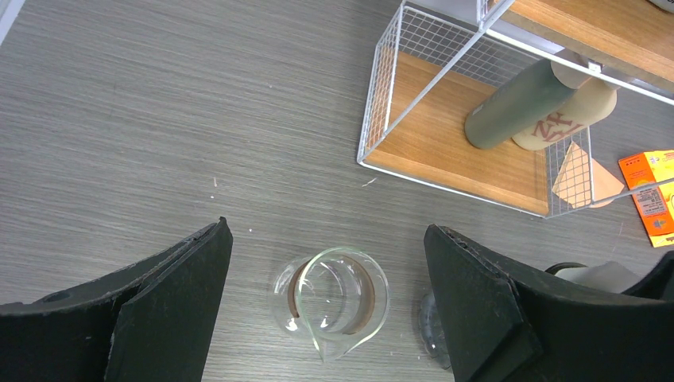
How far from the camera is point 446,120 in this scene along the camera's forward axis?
49.2cm

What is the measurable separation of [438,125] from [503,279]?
428mm

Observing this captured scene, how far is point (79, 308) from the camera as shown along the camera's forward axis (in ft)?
0.202

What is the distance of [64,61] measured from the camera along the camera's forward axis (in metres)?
0.375

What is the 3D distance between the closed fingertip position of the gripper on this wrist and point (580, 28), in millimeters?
242

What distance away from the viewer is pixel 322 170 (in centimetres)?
42.6

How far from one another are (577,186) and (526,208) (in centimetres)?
13.1

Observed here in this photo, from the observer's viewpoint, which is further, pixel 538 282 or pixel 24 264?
pixel 24 264

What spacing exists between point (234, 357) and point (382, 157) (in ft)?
0.928

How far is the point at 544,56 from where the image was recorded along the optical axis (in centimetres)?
24.7

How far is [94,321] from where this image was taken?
0.064m

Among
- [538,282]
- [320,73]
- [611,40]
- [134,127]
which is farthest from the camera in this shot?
[320,73]

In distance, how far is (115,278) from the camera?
0.285 ft

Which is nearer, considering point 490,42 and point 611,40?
point 611,40

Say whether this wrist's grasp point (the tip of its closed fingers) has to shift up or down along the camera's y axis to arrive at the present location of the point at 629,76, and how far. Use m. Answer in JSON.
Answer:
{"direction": "up", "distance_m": 0.105}

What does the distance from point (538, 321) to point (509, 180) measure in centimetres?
47.4

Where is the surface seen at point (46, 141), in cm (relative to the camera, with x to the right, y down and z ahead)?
(-29.7, -5.1, 34.7)

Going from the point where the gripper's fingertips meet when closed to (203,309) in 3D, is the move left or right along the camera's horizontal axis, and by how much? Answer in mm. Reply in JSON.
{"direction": "left", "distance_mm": 43}

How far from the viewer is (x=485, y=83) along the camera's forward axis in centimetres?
53.7

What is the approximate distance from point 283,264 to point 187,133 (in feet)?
0.609

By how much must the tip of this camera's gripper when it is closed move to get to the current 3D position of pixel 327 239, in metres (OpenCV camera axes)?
(-0.008, 0.037, 0.253)

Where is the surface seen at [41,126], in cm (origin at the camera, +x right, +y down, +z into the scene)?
(-30.4, -6.7, 35.0)

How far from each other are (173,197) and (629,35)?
430mm

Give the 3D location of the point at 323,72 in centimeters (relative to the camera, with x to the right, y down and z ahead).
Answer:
(-1.8, -16.4, 47.0)

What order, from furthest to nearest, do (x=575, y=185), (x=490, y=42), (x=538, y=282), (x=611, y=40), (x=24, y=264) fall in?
(x=490, y=42)
(x=575, y=185)
(x=24, y=264)
(x=611, y=40)
(x=538, y=282)

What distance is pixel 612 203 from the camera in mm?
560

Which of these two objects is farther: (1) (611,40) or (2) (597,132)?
(2) (597,132)
